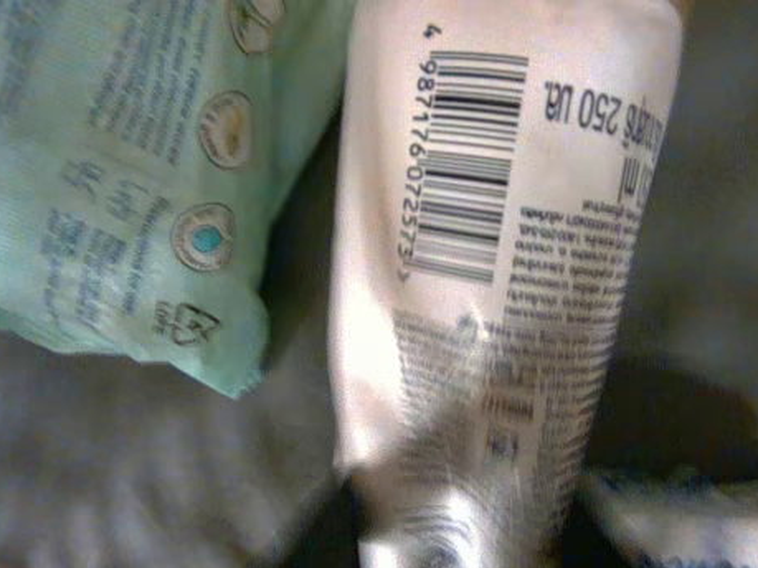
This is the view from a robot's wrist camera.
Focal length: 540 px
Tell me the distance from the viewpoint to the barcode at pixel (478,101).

6.6 cm

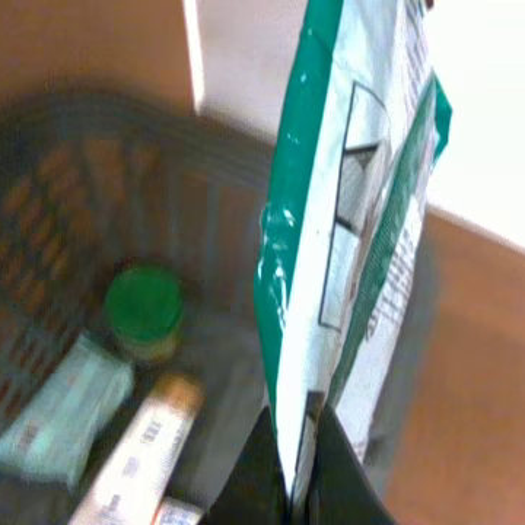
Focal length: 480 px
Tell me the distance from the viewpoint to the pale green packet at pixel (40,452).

40.1 cm

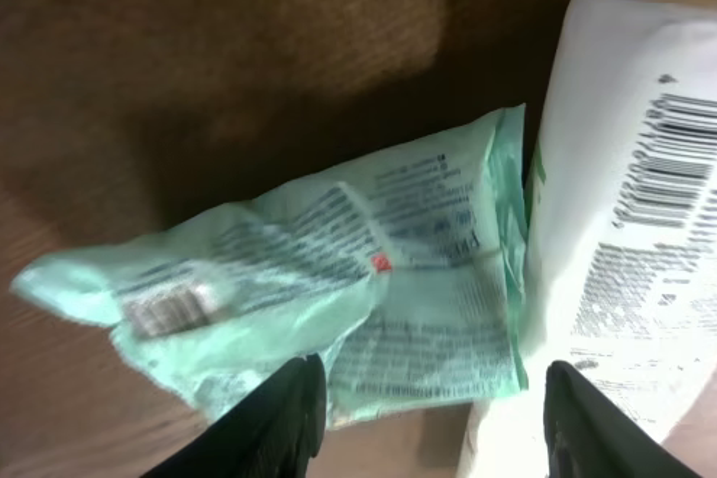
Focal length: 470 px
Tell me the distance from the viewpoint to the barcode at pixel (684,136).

8.0 cm

